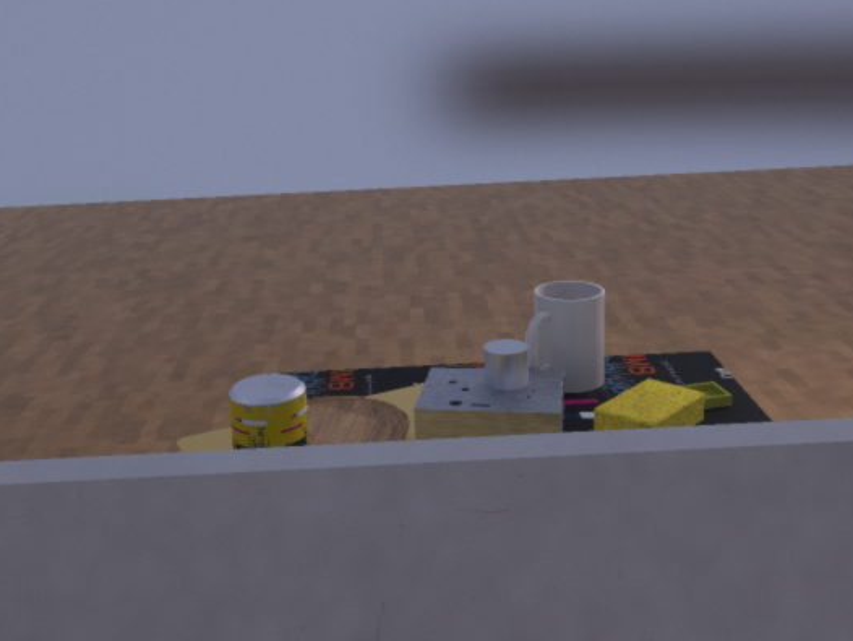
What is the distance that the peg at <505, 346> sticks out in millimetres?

38

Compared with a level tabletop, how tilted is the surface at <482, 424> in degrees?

90

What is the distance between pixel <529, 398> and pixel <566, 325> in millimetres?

134

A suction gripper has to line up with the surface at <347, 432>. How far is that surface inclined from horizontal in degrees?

0

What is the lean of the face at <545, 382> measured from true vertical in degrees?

90

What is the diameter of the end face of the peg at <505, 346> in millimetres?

46

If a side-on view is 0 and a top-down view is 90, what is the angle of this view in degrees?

18

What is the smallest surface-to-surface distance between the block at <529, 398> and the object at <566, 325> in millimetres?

23

